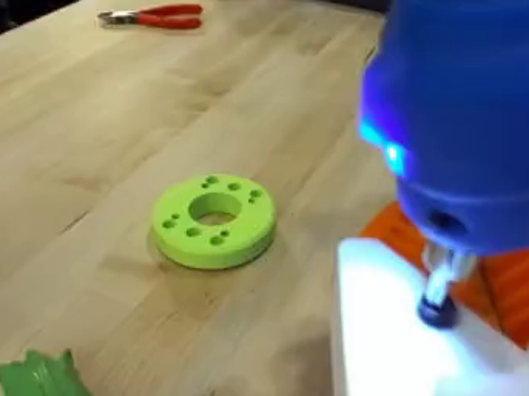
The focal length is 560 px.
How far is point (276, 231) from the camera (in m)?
0.423
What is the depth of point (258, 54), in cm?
67.3
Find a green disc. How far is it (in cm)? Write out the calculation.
Location: (212, 231)
Edges: (150, 221), (273, 221)
Size in the image = 273 - 150 = 123 px
Real size ≈ 8.7 cm
Depth = focal length * real size / size in the image = 560 * 8.7 / 123 = 39.6 cm
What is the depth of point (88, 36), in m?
0.697
